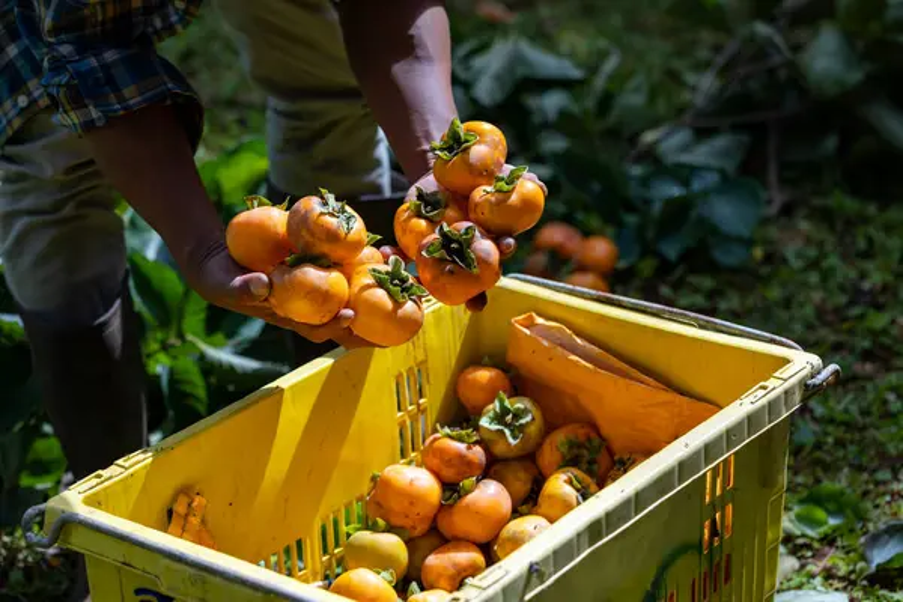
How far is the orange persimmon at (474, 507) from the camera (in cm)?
219.9
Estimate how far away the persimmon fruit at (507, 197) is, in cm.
194.4
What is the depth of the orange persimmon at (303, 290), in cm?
181.5
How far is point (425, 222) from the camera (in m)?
2.012
